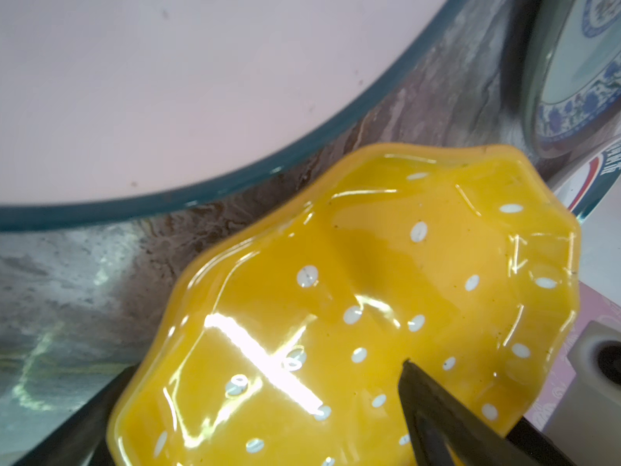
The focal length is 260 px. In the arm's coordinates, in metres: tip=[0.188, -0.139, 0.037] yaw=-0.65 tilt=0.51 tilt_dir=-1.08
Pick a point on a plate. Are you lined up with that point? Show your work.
Plate: at (227, 393)
Where the gripper would land: (260, 359)
Error right in the image: about -0.014 m
Error up in the image: about -0.008 m
Image right, in the arm's axes = (cos(yaw), sin(yaw)) = (cos(-0.65), sin(-0.65)) = (0.796, -0.605)
Image up, in the arm's axes = (-sin(yaw), cos(yaw)) = (0.605, 0.796)
Move = error right * image right + error up * image up = -0.014 * (0.796, -0.605) + (-0.008) * (0.605, 0.796) = (-0.016, 0.002) m
Target = tip + move = (0.188, -0.139) + (-0.016, 0.002) = (0.172, -0.137) m
Distance to move = sqrt((-0.016)^2 + 0.002^2) = 0.016 m
Lined up (within 0.02 m)? 0.016 < 0.02, so yes
